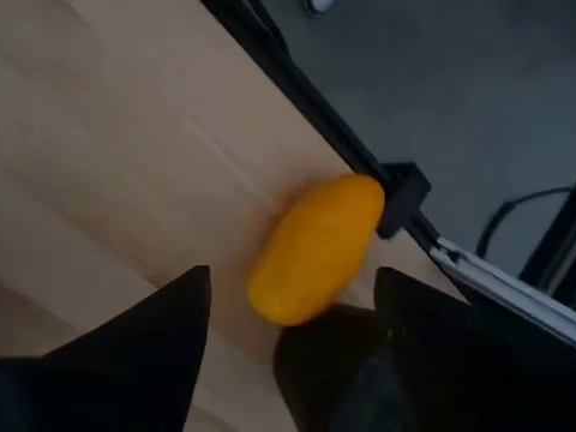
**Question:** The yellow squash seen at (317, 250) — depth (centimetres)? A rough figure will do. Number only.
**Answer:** 23

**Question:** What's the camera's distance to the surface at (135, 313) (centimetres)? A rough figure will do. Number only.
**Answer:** 7

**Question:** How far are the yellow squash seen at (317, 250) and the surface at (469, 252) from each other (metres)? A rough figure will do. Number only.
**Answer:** 0.18

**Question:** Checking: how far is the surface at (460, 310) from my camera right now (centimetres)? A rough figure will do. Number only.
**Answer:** 8

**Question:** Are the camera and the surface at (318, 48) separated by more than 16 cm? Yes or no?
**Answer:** Yes.

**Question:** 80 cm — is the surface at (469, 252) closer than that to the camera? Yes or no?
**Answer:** Yes.

